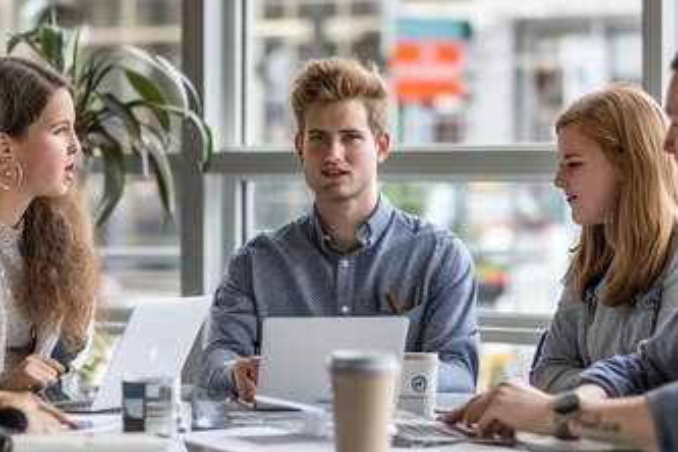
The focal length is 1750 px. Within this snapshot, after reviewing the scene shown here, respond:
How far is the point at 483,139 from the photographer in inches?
191

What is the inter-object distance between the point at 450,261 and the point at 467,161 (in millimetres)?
823

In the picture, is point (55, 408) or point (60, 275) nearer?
point (55, 408)

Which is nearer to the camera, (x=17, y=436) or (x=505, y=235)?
(x=17, y=436)

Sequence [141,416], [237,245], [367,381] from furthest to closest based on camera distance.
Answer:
1. [237,245]
2. [141,416]
3. [367,381]

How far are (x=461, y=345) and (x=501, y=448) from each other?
0.94 meters

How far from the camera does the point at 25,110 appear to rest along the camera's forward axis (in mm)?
3348

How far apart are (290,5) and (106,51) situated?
80 centimetres

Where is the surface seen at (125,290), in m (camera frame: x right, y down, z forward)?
(-0.61, 0.18, 5.01)

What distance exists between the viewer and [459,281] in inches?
138

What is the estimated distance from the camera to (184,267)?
185 inches

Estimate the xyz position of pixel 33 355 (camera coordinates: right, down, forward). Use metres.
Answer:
(-0.54, 0.23, 3.13)

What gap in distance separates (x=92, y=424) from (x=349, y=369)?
0.68 meters

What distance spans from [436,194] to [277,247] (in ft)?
3.30

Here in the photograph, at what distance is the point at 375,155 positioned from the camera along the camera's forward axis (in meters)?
3.62

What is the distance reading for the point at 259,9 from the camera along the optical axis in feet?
15.8

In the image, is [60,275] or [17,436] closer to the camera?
[17,436]

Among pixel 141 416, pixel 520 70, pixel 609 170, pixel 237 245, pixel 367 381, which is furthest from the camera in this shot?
pixel 520 70

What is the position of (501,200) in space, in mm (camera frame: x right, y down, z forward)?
(434, -68, 4663)

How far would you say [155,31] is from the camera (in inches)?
223

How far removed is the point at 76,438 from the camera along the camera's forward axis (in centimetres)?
230

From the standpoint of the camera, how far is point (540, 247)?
16.1 ft

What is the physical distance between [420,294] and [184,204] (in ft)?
4.37
